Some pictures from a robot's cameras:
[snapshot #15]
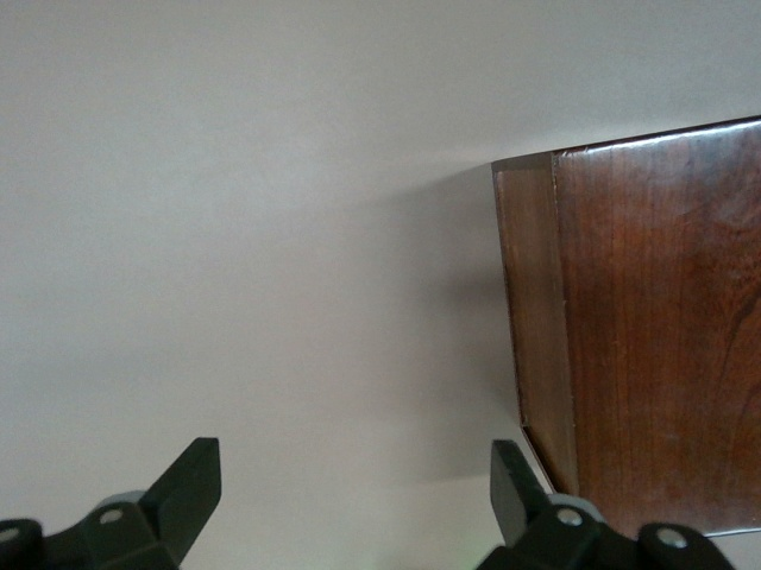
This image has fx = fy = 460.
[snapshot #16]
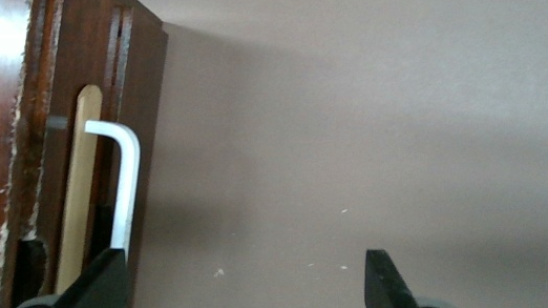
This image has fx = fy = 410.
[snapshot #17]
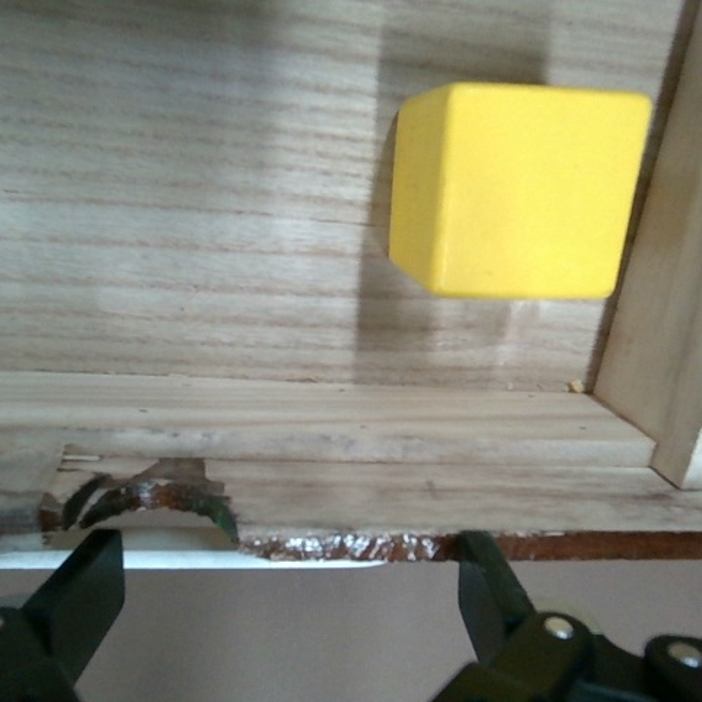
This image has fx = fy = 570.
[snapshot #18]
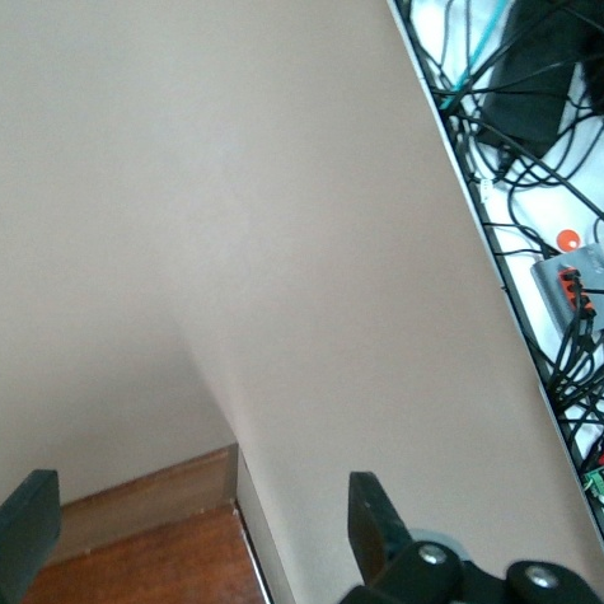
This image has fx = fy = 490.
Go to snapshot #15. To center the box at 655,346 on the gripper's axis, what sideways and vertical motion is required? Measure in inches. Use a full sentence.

You point straight at the box at 655,346 after moving 8.7 inches right and 0.1 inches up.

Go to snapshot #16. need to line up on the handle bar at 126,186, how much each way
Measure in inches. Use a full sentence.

The end effector points straight at the handle bar at 126,186 after shifting 3.0 inches left and 0.5 inches up.

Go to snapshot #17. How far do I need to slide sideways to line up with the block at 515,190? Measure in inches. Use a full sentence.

The TCP must translate sideways to align with the block at 515,190, by 2.2 inches right.

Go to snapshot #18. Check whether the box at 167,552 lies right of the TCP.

No.

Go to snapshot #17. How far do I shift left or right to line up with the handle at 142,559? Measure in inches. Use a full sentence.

Seen from the wrist camera, the handle at 142,559 is offset from the fingertips by 1.4 inches left.

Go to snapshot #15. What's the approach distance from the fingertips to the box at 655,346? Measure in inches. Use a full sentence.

The approach-axis offset between the TCP and the box at 655,346 is 7.6 inches.

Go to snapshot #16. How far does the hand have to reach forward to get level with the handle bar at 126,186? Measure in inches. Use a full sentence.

Along the tool axis, the handle bar at 126,186 sits beyond the tool tip by 3.3 inches.

